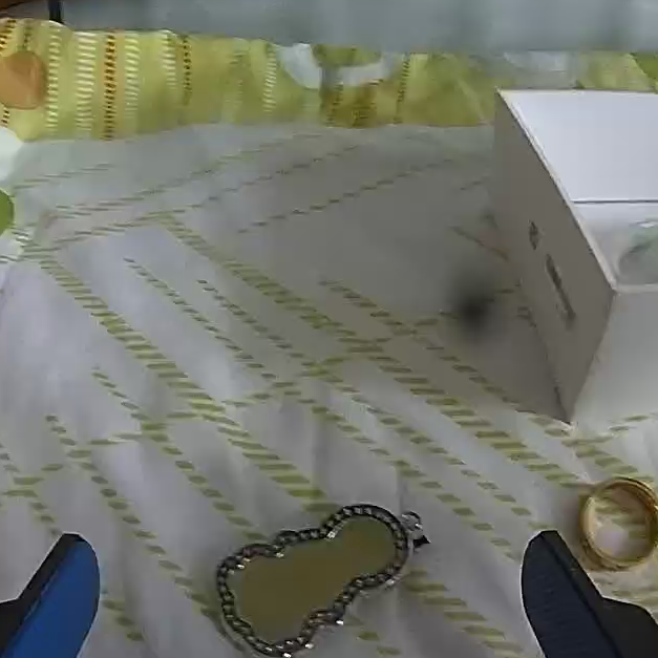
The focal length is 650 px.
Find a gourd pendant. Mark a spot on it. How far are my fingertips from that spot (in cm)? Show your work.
Where the fingertips would meet: pixel (309, 537), depth ~ 13.1 cm
Gourd pendant: pixel (311, 582), depth ~ 13.3 cm
Forward = object depth - fingertip depth = 13.3 - 13.1 = 0.2 cm
Right of the fingertips ~ 0.0 cm
Down from the fingertips ~ 1.1 cm
Distance = sqrt(forward**2 + right**2 + down**2) = sqrt(0.2**2 + 0.0**2 + 1.1**2) = 1.1 cm
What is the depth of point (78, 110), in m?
0.275
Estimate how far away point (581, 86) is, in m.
0.273
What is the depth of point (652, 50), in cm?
30.9
